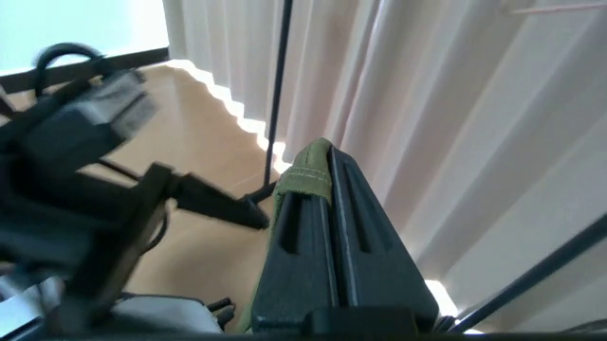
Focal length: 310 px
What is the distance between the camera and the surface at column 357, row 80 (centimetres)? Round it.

86

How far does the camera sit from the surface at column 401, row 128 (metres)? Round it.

0.82

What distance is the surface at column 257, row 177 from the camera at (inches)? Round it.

50

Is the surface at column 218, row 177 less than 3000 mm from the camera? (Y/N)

Y.

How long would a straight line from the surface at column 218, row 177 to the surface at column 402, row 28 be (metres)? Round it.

0.86

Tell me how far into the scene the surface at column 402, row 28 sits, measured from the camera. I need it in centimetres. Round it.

69

